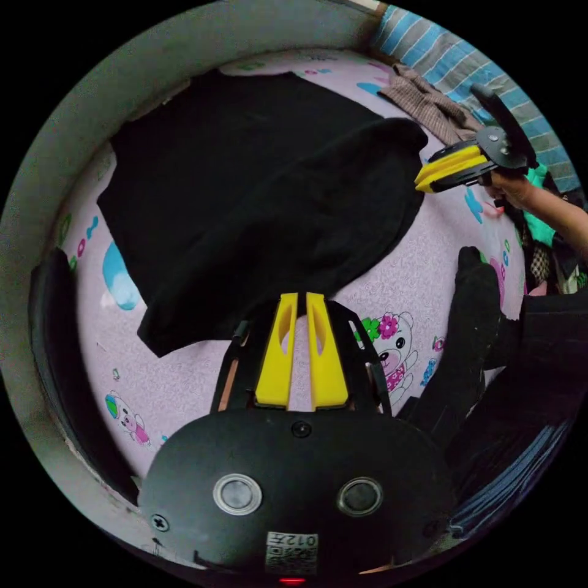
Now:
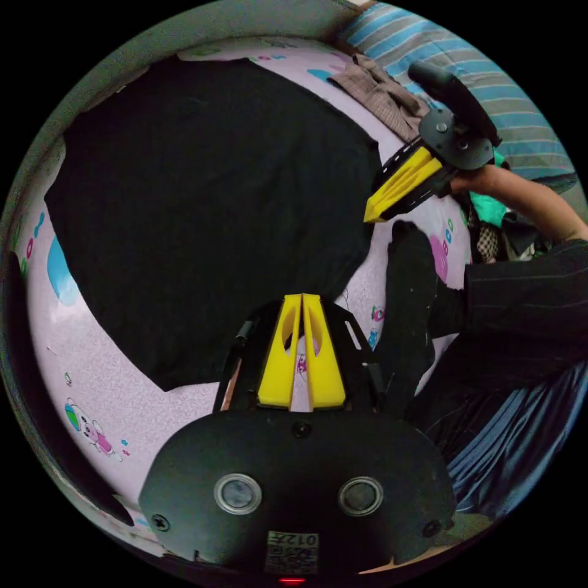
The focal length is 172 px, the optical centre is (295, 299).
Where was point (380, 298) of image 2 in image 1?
[441, 327]
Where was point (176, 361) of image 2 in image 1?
hidden
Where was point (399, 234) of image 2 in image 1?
[466, 265]
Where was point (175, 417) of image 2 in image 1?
hidden
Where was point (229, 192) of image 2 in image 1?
[303, 216]
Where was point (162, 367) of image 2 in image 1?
hidden
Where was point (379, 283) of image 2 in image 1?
[442, 313]
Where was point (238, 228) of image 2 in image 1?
[312, 255]
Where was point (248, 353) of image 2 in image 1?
on the gripper
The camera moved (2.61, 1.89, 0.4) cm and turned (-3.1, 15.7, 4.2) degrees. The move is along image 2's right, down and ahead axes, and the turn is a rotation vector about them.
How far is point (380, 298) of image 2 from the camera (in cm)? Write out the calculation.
Match in image 1: (441, 327)
Lens distortion: too large to triangulate
Depth ≈ 23.6 cm
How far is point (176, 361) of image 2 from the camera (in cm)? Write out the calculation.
Match in image 1: hidden, so can't triangulate
Depth ≈ 14.9 cm
